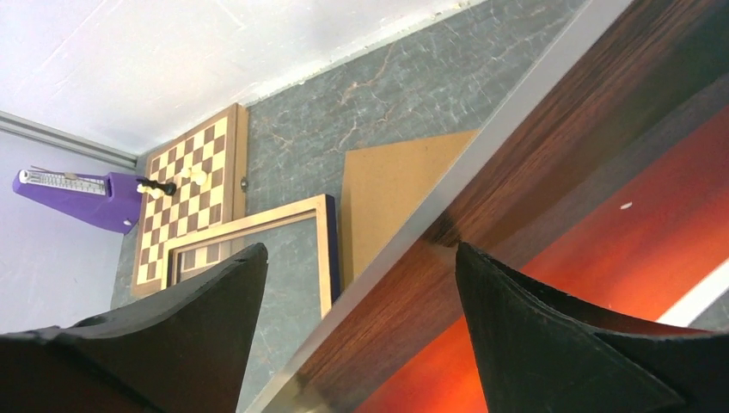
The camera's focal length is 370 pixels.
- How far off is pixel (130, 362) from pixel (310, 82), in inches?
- 21.6in.
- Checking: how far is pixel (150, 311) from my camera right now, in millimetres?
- 80mm.
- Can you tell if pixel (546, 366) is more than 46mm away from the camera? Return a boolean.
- True
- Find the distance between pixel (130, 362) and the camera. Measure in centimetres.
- 6.3cm.
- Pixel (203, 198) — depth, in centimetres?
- 61.0cm.
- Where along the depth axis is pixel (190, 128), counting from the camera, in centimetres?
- 74.2cm.
